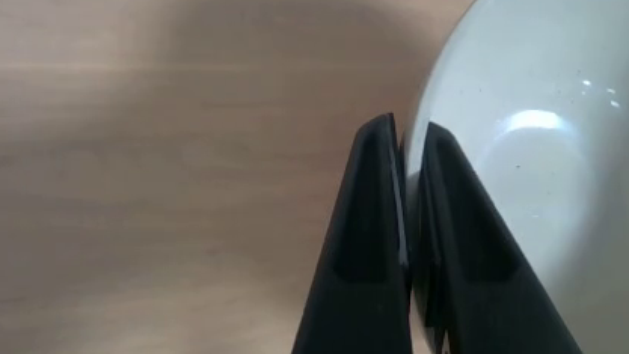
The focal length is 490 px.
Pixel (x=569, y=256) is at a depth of 7 inches.
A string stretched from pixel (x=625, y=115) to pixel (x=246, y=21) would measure 6 inches.
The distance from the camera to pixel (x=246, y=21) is 9 inches.
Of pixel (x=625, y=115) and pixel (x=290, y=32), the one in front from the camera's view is pixel (x=625, y=115).
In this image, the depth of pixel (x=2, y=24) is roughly 8 inches.
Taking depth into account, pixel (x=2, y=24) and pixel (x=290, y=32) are 4 inches apart.
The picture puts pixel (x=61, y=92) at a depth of 8 inches.
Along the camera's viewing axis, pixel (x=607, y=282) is 7 inches out.
